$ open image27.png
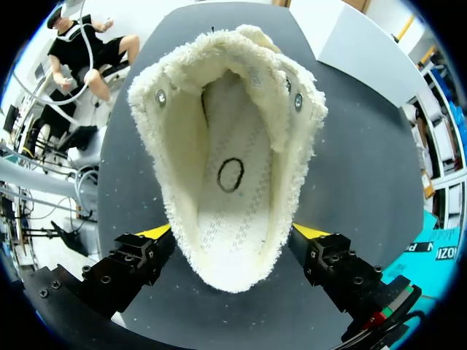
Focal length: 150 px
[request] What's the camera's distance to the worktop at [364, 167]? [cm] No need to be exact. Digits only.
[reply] 16
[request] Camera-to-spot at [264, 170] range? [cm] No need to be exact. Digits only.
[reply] 14
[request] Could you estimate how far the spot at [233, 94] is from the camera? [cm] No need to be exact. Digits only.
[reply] 16
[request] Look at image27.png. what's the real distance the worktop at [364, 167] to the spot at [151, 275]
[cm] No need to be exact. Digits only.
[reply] 25
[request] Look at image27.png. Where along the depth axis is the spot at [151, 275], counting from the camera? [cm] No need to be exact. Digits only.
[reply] 6
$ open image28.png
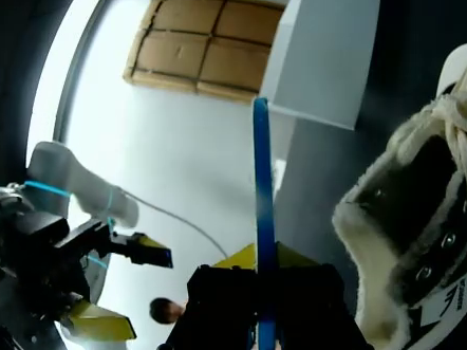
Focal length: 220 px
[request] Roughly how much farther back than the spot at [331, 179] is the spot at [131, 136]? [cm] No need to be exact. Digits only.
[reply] 120
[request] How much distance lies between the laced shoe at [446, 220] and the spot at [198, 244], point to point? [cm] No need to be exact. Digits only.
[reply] 172
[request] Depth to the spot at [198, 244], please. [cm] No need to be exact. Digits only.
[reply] 166
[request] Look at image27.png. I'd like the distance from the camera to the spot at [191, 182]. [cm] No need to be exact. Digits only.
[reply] 12
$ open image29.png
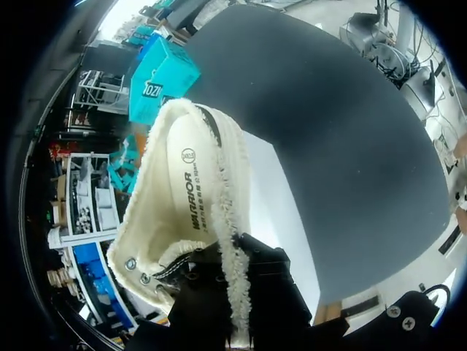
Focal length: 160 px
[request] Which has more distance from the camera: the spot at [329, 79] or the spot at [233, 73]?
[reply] spot at [233, 73]
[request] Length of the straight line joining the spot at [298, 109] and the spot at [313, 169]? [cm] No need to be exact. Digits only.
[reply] 13
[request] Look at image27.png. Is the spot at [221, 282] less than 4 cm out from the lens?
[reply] no
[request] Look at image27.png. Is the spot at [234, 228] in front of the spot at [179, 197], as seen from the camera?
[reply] no
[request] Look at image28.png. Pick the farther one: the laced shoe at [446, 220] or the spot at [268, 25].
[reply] spot at [268, 25]
